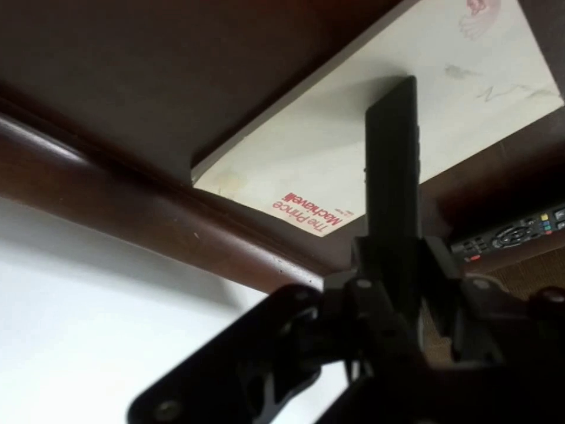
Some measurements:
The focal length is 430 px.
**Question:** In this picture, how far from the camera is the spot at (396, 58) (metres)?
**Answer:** About 0.204 m from the camera.

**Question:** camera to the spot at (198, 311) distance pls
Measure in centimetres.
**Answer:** About 47.1 cm from the camera.

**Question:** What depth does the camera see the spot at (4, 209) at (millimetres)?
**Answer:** Its depth is about 343 mm.

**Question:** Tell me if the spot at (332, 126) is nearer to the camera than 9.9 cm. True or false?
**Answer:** False

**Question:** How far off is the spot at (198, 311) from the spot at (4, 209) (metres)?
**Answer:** Close to 0.205 m.

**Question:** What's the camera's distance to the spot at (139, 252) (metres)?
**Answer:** About 0.426 m from the camera.

